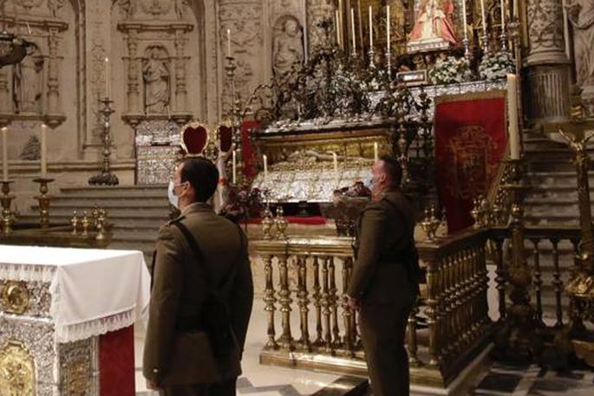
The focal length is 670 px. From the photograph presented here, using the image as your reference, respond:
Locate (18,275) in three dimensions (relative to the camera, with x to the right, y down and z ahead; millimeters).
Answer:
(-1576, 441, 3689)

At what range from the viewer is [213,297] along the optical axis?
100 inches

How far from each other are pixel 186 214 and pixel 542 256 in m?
5.86

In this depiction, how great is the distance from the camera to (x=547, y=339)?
5569 millimetres

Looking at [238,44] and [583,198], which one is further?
[238,44]

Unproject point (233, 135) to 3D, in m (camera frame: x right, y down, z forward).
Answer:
(-1.16, -1.13, 12.02)

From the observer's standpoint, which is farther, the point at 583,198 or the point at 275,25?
the point at 275,25

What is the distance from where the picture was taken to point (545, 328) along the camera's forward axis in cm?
569

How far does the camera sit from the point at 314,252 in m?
5.22

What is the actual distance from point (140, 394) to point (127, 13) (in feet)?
34.8

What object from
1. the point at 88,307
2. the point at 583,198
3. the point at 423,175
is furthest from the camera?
the point at 423,175

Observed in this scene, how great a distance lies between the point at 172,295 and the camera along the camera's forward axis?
245 cm

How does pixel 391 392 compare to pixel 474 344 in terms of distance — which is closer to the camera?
pixel 391 392

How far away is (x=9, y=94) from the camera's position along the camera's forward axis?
476 inches

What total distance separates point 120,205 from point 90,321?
24.3 feet

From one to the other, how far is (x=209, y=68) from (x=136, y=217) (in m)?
4.49

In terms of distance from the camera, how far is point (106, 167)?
1216 cm

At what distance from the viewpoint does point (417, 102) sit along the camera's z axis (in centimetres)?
1142

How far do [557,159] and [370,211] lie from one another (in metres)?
6.70

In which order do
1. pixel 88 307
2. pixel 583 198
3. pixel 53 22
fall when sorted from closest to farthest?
1. pixel 88 307
2. pixel 583 198
3. pixel 53 22

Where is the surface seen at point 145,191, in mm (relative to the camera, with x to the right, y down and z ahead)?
(-2579, -114, 11184)

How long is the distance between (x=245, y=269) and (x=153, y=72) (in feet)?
38.4

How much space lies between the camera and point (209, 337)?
2.53 metres
